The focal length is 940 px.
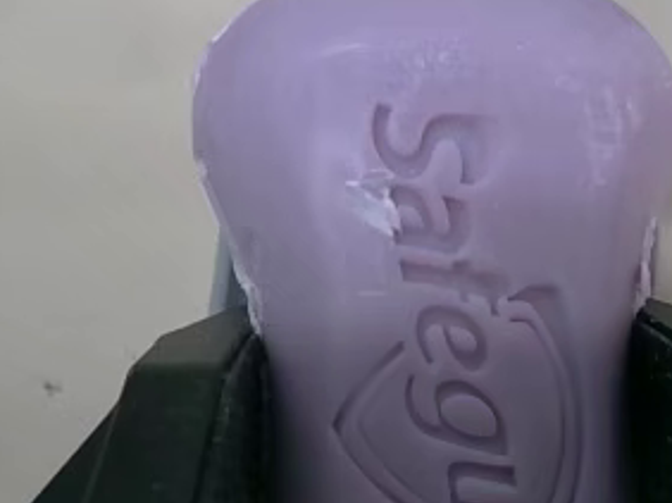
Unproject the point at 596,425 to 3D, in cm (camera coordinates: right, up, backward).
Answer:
(2.3, -1.5, -8.0)

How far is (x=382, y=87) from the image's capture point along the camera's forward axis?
0.083 meters

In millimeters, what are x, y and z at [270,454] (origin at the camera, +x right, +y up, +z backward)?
(-6, -18, -83)

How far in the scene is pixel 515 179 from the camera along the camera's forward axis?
8.1 cm

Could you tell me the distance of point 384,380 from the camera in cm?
7.9

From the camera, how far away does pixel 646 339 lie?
80 millimetres

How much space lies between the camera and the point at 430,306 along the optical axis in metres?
0.079

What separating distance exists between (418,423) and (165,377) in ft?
0.071

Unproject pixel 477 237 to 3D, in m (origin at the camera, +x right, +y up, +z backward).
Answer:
(0.012, 0.001, -0.080)

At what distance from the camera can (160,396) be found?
72 mm

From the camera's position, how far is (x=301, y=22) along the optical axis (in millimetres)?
88

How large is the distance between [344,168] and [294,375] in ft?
0.061

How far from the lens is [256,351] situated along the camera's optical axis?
0.082 metres

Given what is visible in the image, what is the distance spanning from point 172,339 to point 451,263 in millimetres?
26

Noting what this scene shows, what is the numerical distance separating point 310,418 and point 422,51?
34 millimetres

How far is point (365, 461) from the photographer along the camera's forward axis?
80mm
